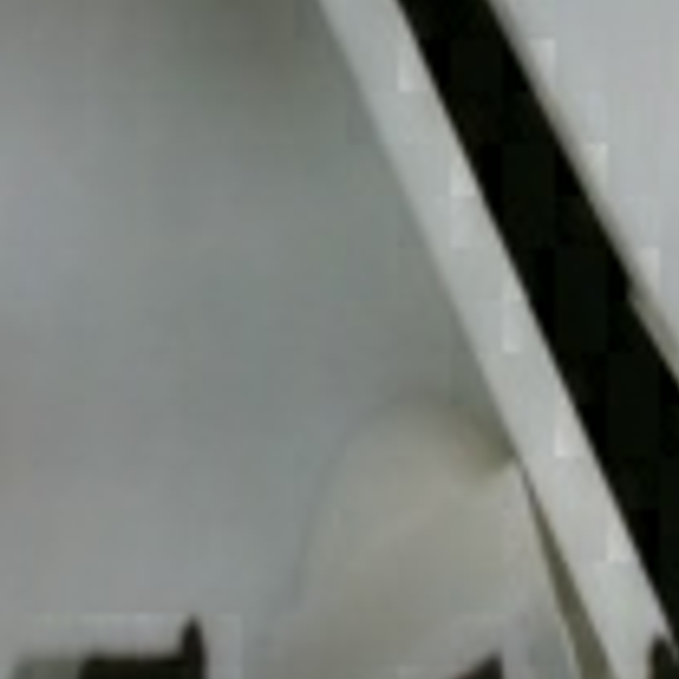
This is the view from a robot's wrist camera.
Pixel (290, 479) sits 14.4 centimeters from the camera.
The z-distance from the camera to pixel (329, 434) is 14.3 centimeters.
The estimated depth of pixel (381, 68) from the camera is 10.4 centimeters.
Between pixel (381, 68) and pixel (310, 466), the distance is 4.7 centimeters.
The camera sees pixel (440, 368) at a depth of 14.1 centimeters.
Pixel (310, 466) sits 14.3 centimeters from the camera.
